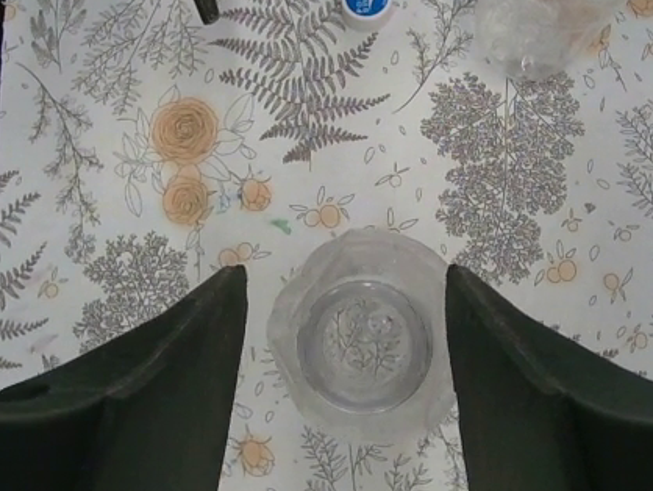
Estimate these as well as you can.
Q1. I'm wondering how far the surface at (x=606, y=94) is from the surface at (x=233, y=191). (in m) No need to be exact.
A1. ~0.22 metres

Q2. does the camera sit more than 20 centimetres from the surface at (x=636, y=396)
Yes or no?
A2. no

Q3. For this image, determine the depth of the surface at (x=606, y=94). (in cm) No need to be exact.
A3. ~34 centimetres

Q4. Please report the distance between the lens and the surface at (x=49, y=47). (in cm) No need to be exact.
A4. ~37 centimetres

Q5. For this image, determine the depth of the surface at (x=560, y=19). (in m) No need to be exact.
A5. ~0.27 metres

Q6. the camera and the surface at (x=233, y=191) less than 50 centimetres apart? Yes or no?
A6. yes

